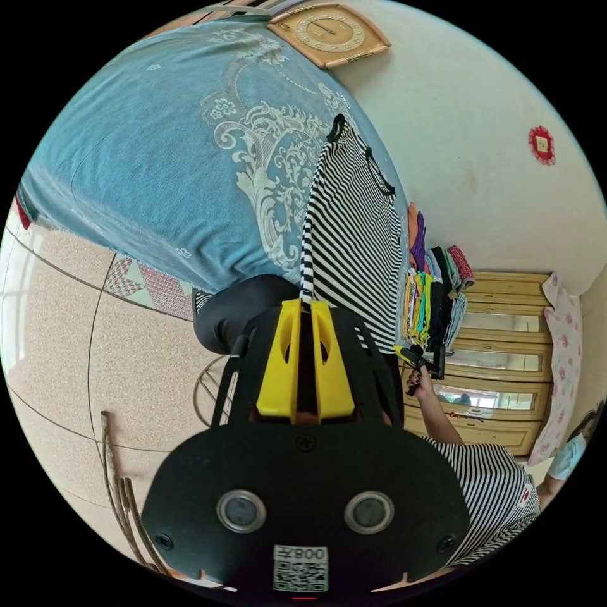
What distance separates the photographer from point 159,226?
20.3cm

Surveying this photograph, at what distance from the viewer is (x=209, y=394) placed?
99.2 cm

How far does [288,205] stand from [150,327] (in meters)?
0.947

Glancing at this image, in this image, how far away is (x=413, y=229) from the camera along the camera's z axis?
136.2cm

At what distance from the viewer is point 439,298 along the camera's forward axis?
1.110 meters

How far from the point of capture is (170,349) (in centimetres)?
82.7

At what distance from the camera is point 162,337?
790 millimetres

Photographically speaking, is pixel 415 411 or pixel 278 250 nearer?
pixel 278 250

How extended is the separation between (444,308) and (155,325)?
235.5 cm

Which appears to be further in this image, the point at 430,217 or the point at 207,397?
the point at 430,217

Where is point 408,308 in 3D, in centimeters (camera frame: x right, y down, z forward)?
(76.8, 0.0, 120.3)

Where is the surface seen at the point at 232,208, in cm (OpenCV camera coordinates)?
(-12.3, -16.8, 25.8)

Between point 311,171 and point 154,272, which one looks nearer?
point 311,171

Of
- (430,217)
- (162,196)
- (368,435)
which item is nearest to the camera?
(368,435)

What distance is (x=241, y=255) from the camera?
313 millimetres

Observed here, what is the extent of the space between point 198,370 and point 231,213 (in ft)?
3.412

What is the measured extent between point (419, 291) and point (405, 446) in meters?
1.436

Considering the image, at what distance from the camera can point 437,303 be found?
3.640 feet

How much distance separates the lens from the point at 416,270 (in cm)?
145.3

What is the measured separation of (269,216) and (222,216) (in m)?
0.094

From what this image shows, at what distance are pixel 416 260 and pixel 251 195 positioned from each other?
1.540 m

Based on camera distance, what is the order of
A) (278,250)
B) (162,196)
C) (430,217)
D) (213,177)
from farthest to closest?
(430,217)
(278,250)
(213,177)
(162,196)

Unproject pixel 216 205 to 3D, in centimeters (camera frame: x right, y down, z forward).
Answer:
(-14.4, -16.8, 23.9)
